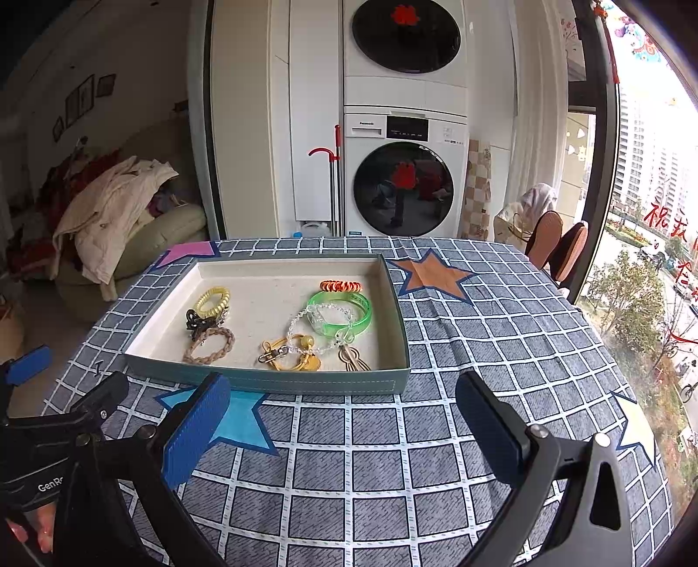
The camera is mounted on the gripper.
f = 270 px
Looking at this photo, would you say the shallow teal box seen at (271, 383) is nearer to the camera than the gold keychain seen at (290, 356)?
yes
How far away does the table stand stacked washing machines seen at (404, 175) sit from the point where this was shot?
1.159 m
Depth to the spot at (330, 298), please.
0.336 m
